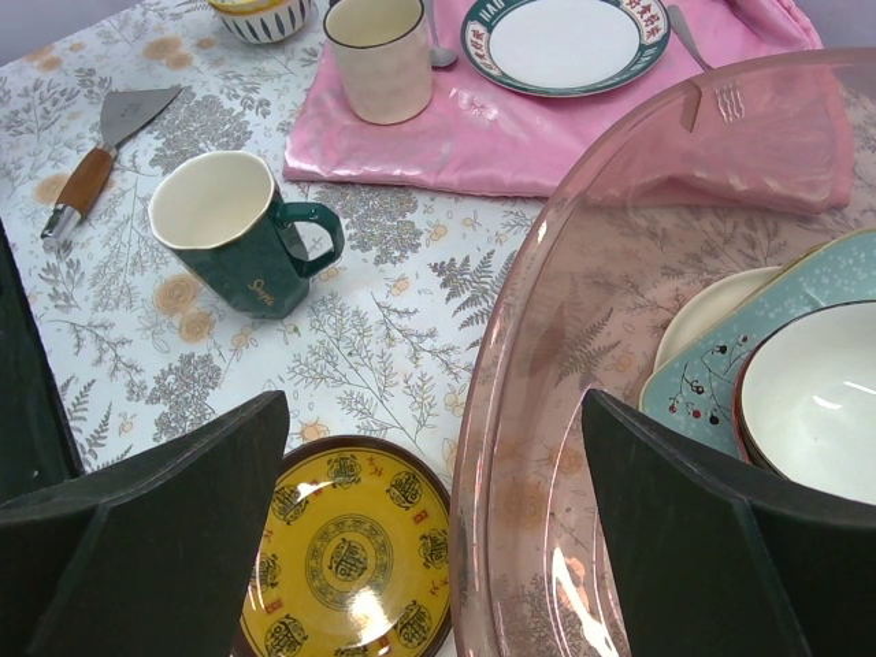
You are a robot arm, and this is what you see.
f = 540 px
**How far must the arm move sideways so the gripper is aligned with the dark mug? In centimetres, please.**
left by 14.1cm

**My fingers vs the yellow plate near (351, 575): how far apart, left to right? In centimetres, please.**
left by 5.1cm

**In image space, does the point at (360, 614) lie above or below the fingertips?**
below

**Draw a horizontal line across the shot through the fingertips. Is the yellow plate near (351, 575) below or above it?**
below

